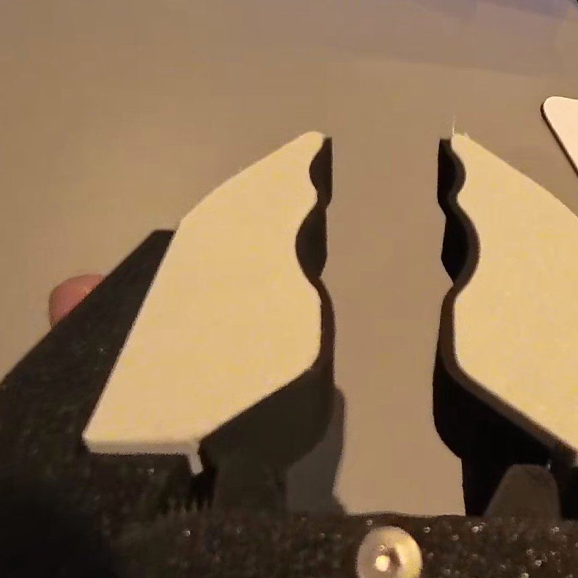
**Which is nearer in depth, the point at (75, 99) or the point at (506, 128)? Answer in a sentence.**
The closer one is the point at (75, 99).

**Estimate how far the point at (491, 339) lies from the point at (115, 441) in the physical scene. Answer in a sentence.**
I'd say 4.8 centimetres.

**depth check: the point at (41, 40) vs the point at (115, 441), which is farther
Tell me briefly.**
The point at (41, 40), by depth.

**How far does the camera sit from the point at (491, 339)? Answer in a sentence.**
It's roughly 7.6 centimetres from the lens.

